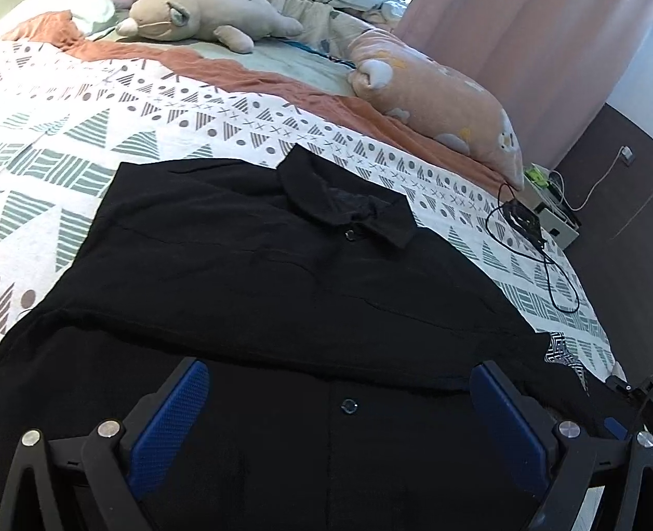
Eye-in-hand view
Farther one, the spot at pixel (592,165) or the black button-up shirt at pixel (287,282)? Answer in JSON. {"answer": "spot at pixel (592,165)"}
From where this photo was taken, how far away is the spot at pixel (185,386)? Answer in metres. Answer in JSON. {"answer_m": 0.091}
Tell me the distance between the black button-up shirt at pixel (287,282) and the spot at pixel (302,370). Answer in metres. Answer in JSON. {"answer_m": 0.070}
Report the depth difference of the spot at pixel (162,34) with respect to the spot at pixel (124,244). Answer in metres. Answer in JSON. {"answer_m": 0.384}
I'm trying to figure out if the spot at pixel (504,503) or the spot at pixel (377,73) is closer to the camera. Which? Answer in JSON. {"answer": "spot at pixel (504,503)"}
